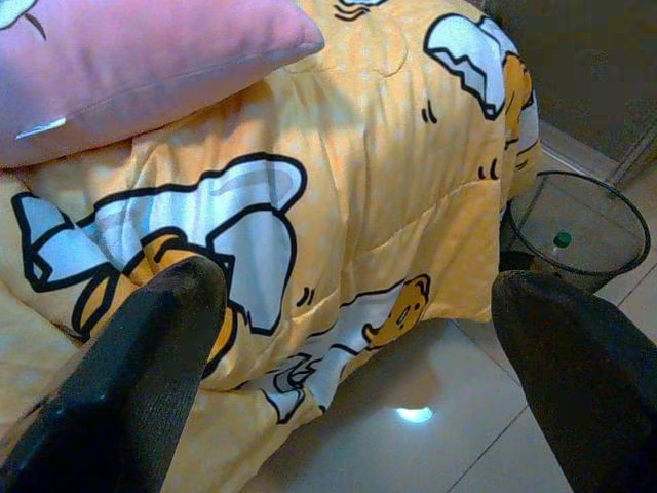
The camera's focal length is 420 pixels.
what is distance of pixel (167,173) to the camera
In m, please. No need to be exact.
0.31 m
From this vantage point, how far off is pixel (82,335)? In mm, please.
261 mm
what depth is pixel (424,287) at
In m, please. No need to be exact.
0.59 m
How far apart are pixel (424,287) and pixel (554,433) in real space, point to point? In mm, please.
519 mm
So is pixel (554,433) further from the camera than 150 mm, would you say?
no
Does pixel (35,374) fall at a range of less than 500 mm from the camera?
yes
